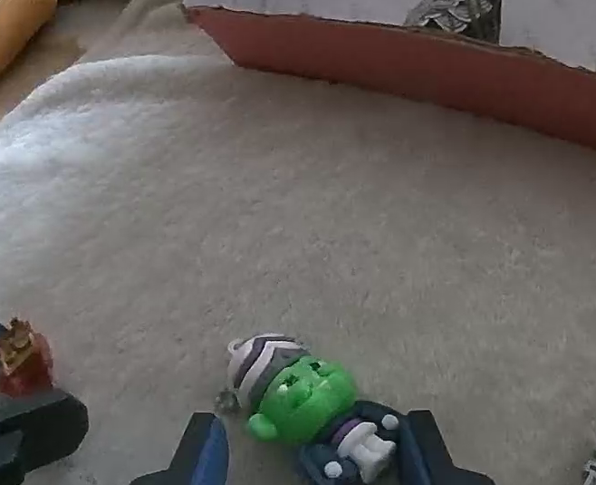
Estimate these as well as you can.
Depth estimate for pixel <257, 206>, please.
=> Approx. 18.7 cm
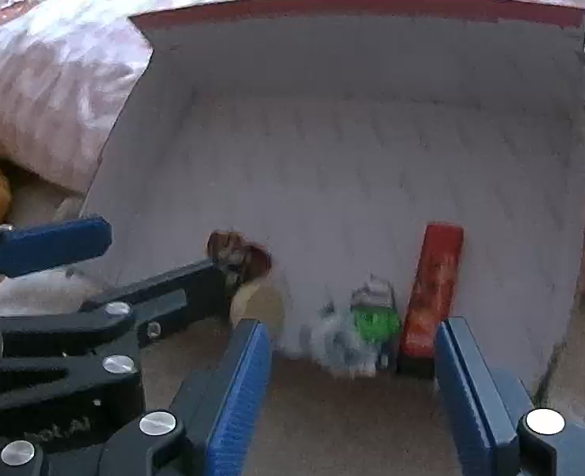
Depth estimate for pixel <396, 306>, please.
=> Approx. 23.6 cm
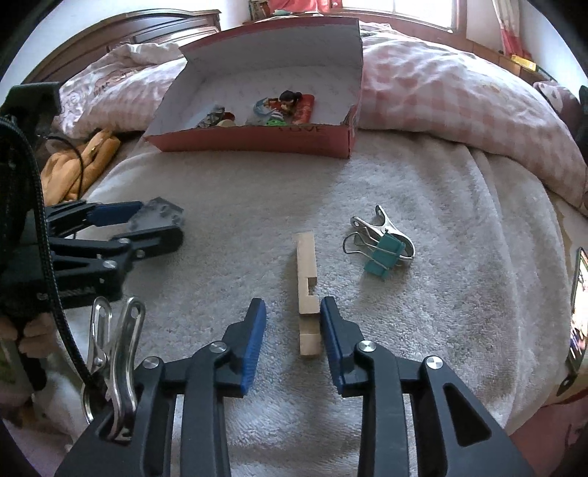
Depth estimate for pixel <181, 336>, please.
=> Approx. 12.2 cm
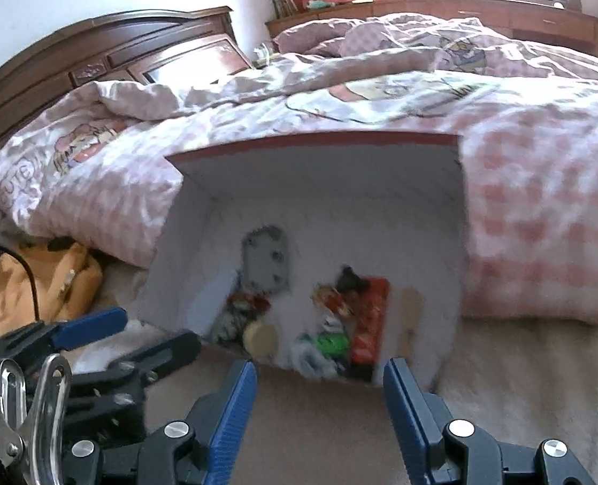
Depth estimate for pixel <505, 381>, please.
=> Approx. 19.0 cm
